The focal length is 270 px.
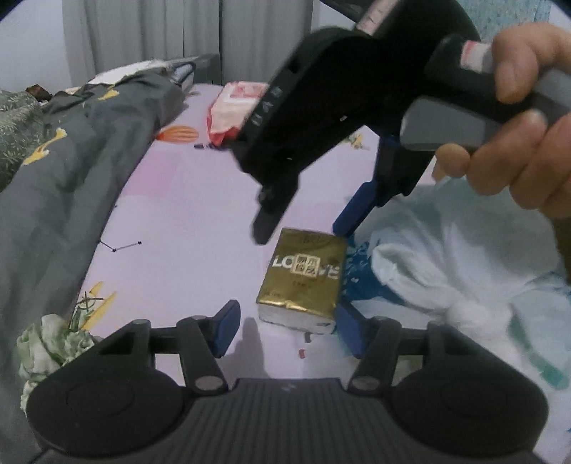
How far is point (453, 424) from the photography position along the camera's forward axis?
0.125ft

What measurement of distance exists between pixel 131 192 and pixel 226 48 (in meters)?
2.166

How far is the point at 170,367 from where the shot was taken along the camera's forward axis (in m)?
0.155

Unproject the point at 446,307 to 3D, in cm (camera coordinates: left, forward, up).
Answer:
(-8.3, 11.8, -3.4)

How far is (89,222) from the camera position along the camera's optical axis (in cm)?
19.8

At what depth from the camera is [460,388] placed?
0.159 feet

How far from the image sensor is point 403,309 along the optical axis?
13.4cm

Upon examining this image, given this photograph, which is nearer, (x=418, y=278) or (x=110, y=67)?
(x=418, y=278)

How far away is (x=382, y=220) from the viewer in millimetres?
197

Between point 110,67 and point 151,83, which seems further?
point 110,67

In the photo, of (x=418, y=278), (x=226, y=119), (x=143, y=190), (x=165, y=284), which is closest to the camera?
(x=418, y=278)

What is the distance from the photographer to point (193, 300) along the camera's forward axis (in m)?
0.190

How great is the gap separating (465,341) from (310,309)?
0.322ft

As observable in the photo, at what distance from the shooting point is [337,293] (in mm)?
165

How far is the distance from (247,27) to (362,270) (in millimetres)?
2275

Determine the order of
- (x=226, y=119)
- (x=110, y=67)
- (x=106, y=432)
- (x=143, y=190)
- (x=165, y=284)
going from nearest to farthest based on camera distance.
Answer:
1. (x=106, y=432)
2. (x=165, y=284)
3. (x=143, y=190)
4. (x=226, y=119)
5. (x=110, y=67)

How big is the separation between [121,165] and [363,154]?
1.053 feet

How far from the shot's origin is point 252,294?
203mm

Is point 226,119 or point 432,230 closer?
point 432,230

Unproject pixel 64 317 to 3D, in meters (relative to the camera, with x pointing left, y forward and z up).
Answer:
(0.174, 0.146, -0.059)

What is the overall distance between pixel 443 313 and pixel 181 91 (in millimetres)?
487

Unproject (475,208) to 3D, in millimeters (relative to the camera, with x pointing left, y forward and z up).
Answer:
(-106, 122, 19)

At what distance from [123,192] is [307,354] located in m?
0.245
